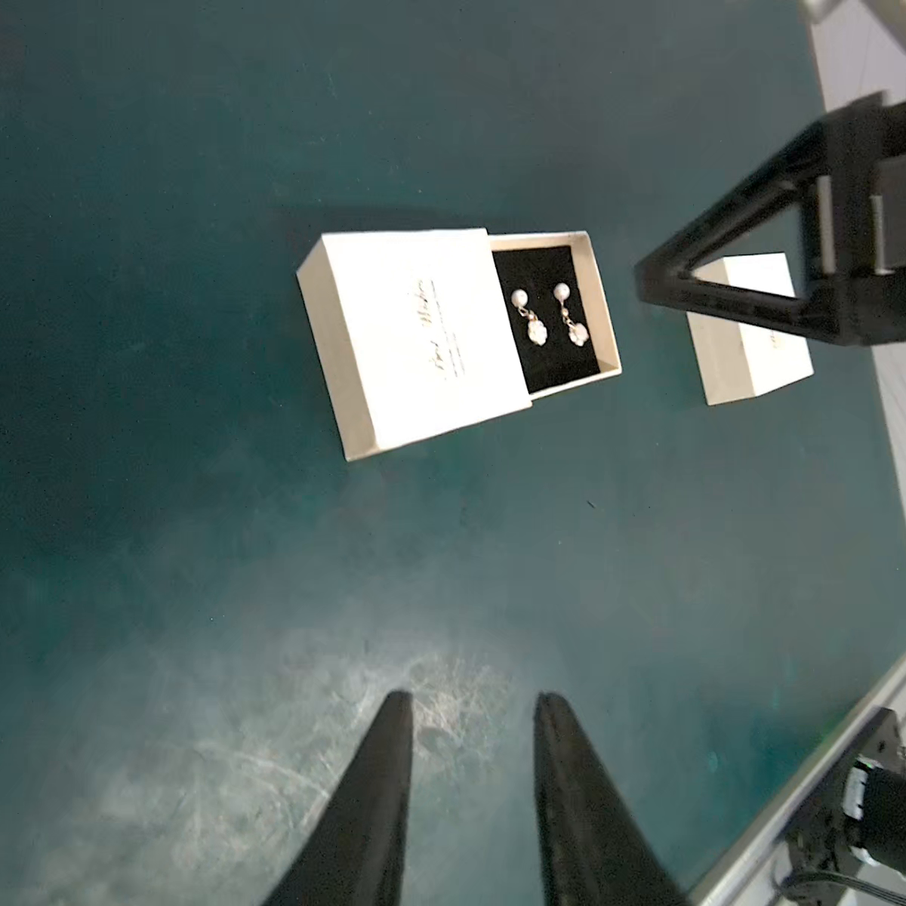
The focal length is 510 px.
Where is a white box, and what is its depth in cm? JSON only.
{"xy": [410, 309], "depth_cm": 20.0}
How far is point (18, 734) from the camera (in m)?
0.15
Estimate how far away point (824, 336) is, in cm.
16.8
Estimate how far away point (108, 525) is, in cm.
16.6
